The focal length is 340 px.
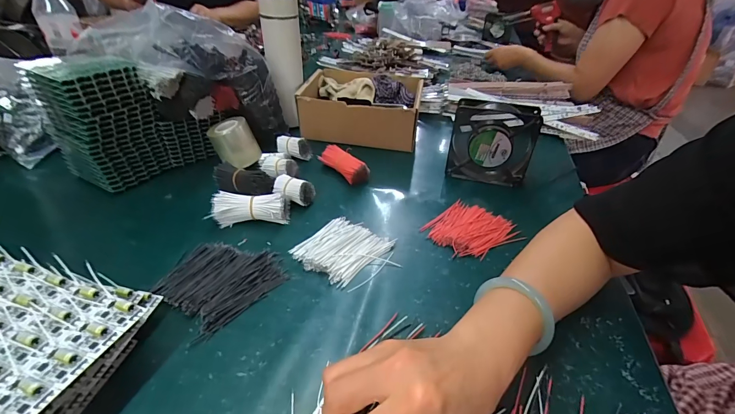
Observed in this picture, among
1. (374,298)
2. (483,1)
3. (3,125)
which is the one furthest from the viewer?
(483,1)

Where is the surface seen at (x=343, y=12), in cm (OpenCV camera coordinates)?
(-11.5, -93.2, 164.3)

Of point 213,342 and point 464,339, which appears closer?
point 464,339

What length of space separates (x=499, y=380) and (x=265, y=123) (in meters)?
0.500

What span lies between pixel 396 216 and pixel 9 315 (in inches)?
14.91

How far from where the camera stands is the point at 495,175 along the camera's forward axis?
547mm

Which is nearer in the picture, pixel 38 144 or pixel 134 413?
pixel 134 413

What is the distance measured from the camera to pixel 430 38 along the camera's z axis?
1.353 meters

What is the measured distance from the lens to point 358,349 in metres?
0.312

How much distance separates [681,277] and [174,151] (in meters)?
0.629

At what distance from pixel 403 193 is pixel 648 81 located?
0.836 metres

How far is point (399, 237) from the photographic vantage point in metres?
0.432

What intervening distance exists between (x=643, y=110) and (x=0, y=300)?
4.181ft

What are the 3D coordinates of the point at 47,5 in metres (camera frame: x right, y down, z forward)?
(-0.572, -0.359, 0.610)

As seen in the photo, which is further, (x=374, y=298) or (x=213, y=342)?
(x=374, y=298)

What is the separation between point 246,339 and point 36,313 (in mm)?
153

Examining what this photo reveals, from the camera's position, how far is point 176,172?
53.0 cm

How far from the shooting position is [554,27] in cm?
114.7

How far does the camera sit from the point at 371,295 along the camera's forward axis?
0.359 metres

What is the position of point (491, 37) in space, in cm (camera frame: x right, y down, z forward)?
(56.1, -77.1, 155.4)

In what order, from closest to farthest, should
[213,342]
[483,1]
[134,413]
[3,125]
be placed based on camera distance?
1. [134,413]
2. [213,342]
3. [3,125]
4. [483,1]

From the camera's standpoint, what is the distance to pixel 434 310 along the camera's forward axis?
346 mm

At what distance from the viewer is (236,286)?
350mm
